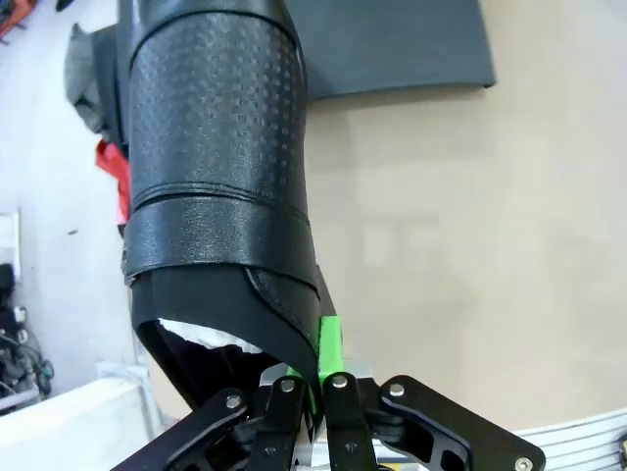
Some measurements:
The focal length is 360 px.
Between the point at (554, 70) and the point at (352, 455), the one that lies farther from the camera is the point at (554, 70).
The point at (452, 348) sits 372 millimetres from the camera.
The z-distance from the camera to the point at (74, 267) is 1670 millimetres.
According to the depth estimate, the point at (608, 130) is 322 millimetres from the camera.
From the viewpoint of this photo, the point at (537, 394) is 345 millimetres away.
